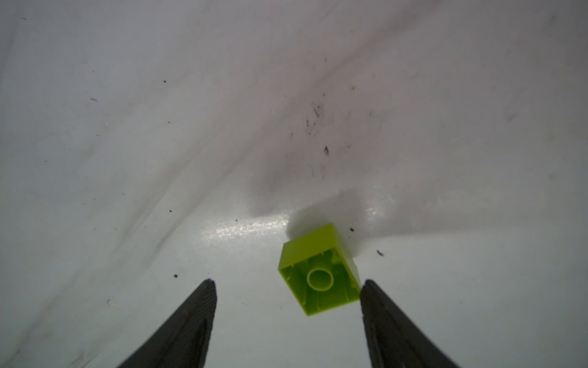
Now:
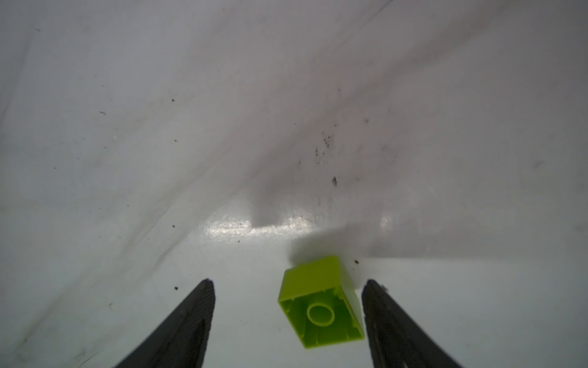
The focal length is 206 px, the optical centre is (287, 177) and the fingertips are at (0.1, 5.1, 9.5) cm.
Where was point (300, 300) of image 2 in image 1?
[300, 267]
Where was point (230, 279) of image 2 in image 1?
[230, 260]
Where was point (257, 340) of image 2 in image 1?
[260, 320]
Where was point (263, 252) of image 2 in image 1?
[261, 229]
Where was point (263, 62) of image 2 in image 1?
[251, 38]
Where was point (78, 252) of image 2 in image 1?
[73, 248]
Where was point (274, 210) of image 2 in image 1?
[270, 185]
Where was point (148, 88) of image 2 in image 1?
[139, 71]
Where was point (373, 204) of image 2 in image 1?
[365, 170]
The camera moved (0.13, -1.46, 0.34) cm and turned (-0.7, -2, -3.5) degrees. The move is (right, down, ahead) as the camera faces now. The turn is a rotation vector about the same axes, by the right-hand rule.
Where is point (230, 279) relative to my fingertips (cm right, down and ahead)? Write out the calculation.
In image 1: (230, 260)
Lens distortion: small
Corrected for the turn = (230, 260) rotated by (0.7, 2, 3.5) degrees = (233, 253)
Disparity in y = 253 - 279 = -26 px
Pixels from centre = 253 - 177 = 76 px
Depth = (focal length * move down - pixels from centre * move ahead) / disparity = (206 * (-1.46) - 76 * 0.34) / (-26) = (-300.76 - 25.84) / (-26) = -326.6 / (-26) = 12.6 cm
Right of the camera ~ -3.5 cm
Down from the camera ~ 5.8 cm
From the fingertips = (right, down, depth) - fingertips = (-3.5, 5.8, 12.6) - (0.1, 5.1, 9.5) = (-3.6, 0.7, 3.1) cm
Would closing now pinch that exact spot? no
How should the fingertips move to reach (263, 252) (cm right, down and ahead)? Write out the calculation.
In image 1: (261, 229)
Lens distortion: small
Corrected for the turn = (261, 229) rotated by (0.7, 2, 3.5) degrees = (265, 225)
Disparity in y = 225 - 252 = -27 px
Pixels from centre = 225 - 177 = 48 px
Depth = (focal length * move down - pixels from centre * move ahead) / disparity = (206 * (-1.46) - 48 * 0.34) / (-27) = (-300.76 - 16.32) / (-27) = -317.08 / (-27) = 11.7 cm
Right of the camera ~ -1.4 cm
Down from the camera ~ 4.0 cm
From the fingertips = (right, down, depth) - fingertips = (-1.4, 4.0, 11.7) - (0.1, 5.1, 9.5) = (-1.5, -1.1, 2.2) cm
Would closing now pinch that exact spot? no
